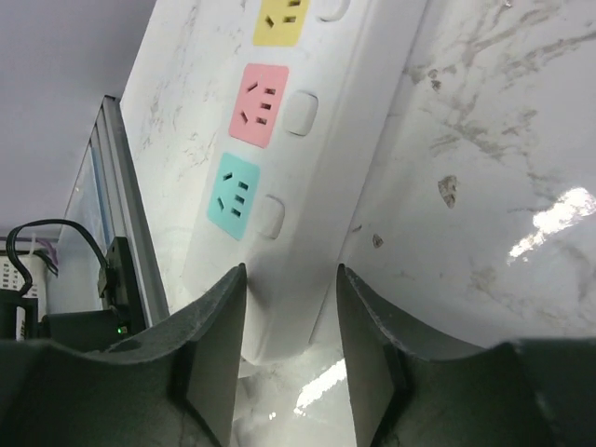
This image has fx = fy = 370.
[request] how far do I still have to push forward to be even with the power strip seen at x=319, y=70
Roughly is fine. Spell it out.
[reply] Five centimetres.
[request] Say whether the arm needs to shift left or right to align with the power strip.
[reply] Right.
